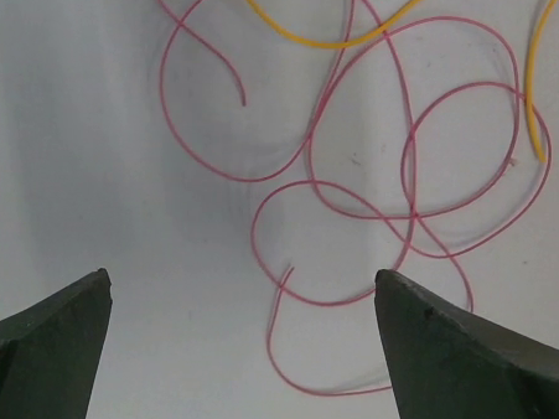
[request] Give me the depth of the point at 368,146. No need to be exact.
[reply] Close to 0.21 m.
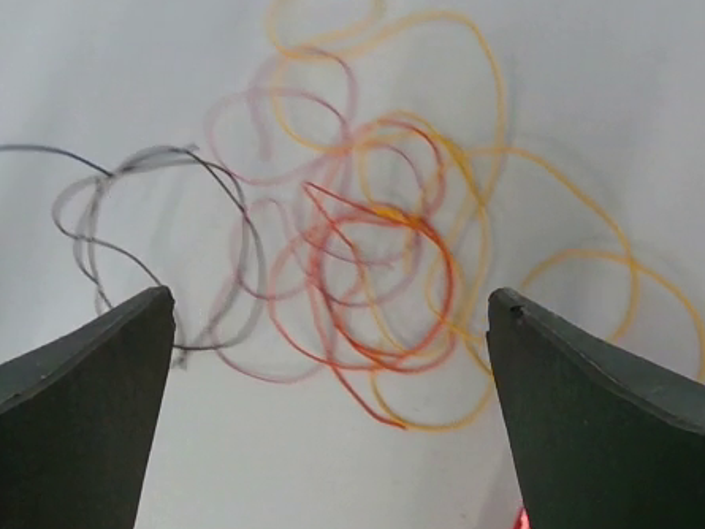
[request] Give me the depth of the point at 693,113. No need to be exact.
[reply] Close to 0.32 m.
